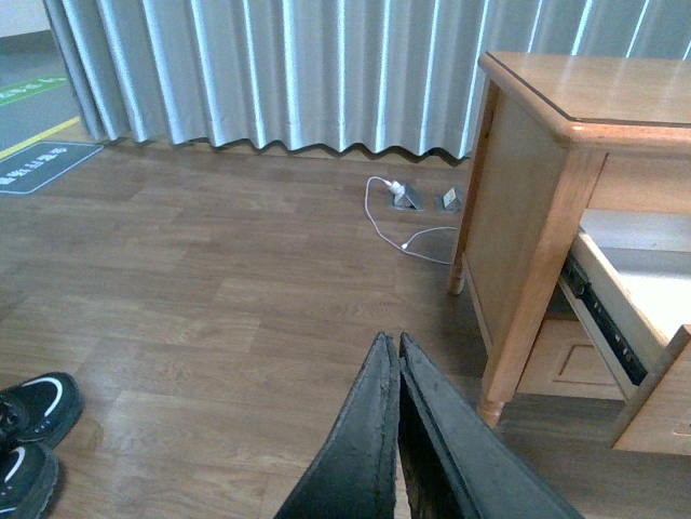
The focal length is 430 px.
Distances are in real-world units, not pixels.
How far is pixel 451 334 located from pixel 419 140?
3.283 ft

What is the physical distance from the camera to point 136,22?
4.929 ft

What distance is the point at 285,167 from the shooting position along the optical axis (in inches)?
65.60

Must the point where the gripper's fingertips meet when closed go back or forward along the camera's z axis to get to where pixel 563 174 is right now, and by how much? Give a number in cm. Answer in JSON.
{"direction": "forward", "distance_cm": 33.3}

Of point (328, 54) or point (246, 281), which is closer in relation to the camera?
point (246, 281)

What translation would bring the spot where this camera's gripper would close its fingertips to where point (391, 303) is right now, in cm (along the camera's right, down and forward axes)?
(9.9, 6.5, 90.0)

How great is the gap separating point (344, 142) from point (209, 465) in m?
1.340

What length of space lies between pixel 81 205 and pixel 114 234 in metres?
0.255

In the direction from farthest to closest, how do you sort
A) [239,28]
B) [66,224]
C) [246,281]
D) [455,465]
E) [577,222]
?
1. [239,28]
2. [66,224]
3. [246,281]
4. [577,222]
5. [455,465]

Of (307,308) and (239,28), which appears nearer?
(307,308)

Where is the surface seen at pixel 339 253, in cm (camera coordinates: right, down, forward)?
(-1.5, -3.4, 116.6)

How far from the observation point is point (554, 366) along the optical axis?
0.598 meters

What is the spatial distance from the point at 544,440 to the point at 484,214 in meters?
0.390

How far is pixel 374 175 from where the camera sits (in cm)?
161.2

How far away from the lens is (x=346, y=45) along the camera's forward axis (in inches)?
58.95

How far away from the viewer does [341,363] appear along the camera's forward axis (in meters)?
0.845

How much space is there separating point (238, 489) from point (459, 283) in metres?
0.639

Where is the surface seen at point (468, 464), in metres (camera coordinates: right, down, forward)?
(0.018, 0.030, 0.064)

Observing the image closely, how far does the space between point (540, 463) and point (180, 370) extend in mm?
646

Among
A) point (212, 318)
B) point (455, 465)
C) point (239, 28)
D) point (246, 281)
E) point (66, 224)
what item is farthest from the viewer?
point (239, 28)

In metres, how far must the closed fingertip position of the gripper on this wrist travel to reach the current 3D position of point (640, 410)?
0.367

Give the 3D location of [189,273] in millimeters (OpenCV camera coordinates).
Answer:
(-391, 18, 1081)

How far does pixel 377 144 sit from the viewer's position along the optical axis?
1702mm

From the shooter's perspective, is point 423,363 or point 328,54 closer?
point 423,363

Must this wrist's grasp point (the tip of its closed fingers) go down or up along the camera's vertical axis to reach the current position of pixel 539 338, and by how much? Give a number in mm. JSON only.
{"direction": "down", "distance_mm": 75}

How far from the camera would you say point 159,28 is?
150.5 centimetres

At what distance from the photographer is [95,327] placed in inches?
36.07
